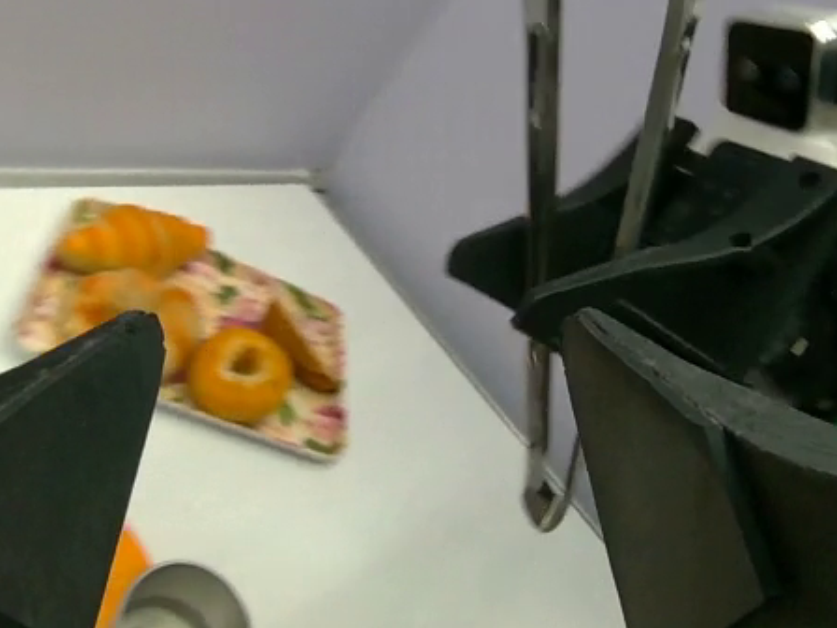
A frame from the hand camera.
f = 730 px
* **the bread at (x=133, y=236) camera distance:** 63.9cm
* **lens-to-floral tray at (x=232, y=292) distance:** 74.1cm
